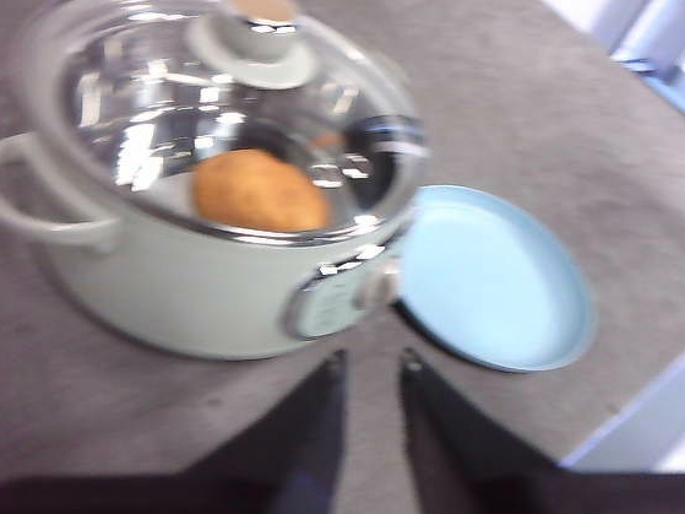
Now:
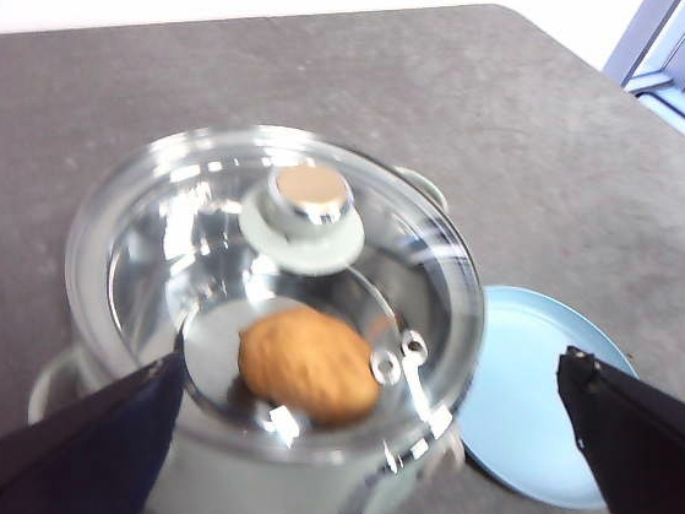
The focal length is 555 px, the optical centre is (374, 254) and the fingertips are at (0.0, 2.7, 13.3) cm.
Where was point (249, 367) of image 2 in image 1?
[198, 195]
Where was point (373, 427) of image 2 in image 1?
[312, 232]
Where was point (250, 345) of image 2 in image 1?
[201, 175]
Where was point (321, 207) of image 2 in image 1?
[270, 22]
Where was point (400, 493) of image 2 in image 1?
[337, 316]
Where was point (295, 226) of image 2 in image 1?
[245, 39]
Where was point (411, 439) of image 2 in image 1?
[349, 251]
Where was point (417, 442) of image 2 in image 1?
[355, 255]
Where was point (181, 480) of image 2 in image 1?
[123, 266]
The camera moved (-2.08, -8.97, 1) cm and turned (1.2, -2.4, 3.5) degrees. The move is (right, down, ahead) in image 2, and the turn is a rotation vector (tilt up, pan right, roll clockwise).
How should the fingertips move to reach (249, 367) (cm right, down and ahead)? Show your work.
Same point in image 1: (198, 195)
Lens distortion: small
Corrected for the turn = (198, 195) rotated by (-1.2, 2.4, -3.5) degrees = (221, 217)
Parallax in y = 217 - 367 = -150 px
Pixels from centre = 217 - 254 = -37 px
Depth = (focal length · move down - pixels from centre · move ahead) / parallax = (555 · (-8.97) - (-37) · 1) / (-150) = (-4978.35 - (-37)) / (-150) = -4941.35 / (-150) = 32.9 cm
Right of the camera = (x - centre x) · depth / focal length = (249 - 374) · 32.9 / 555 = -7.4 cm
Down from the camera = (y - centre y) · depth / focal length = (367 - 254) · 32.9 / 555 = 6.7 cm
From the fingertips = (right, down, depth) - fingertips = (-7.4, 6.7, 32.9) - (0.0, 2.7, 13.3) = (-7.4, 4.0, 19.6) cm
Would closing now pinch that exact spot? no
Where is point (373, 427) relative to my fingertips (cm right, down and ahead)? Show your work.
Same point in image 1: (312, 232)
Lens distortion: small
Corrected for the turn = (312, 232) rotated by (-1.2, 2.4, -3.5) degrees = (335, 247)
Parallax in y = 247 - 427 = -180 px
Pixels from centre = 247 - 254 = -7 px
Depth = (focal length · move down - pixels from centre · move ahead) / parallax = (555 · (-8.97) - (-7) · 1) / (-180) = (-4978.35 - (-7)) / (-180) = -4971.35 / (-180) = 27.6 cm
Right of the camera = (x - centre x) · depth / focal length = (373 - 374) · 27.6 / 555 = 0.0 cm
Down from the camera = (y - centre y) · depth / focal length = (427 - 254) · 27.6 / 555 = 8.6 cm
From the fingertips = (right, down, depth) - fingertips = (0.0, 8.6, 27.6) - (0.0, 2.7, 13.3) = (0.0, 5.9, 14.3) cm
Would closing now pinch that exact spot? no
